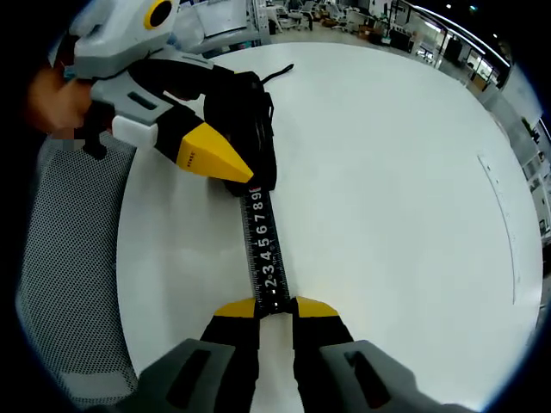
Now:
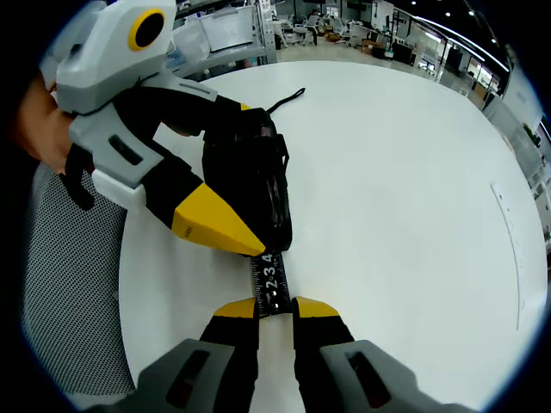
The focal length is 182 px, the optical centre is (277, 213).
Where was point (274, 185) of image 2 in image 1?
[261, 126]
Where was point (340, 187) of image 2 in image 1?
[327, 146]
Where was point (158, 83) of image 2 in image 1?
[164, 56]
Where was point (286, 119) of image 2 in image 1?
[278, 91]
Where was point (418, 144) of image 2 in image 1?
[405, 117]
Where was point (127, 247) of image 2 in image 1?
[127, 211]
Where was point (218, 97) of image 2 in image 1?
[214, 66]
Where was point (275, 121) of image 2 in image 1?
[268, 93]
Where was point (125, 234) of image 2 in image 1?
[125, 199]
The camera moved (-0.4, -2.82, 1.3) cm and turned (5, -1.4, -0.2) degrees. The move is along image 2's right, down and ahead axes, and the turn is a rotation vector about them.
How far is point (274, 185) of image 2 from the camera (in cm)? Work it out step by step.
In image 1: (261, 126)
Lens distortion: too large to triangulate
Depth ≈ 9.5 cm
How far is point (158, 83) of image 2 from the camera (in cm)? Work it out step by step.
In image 1: (164, 56)
Lens distortion: too large to triangulate
Depth ≈ 8.6 cm
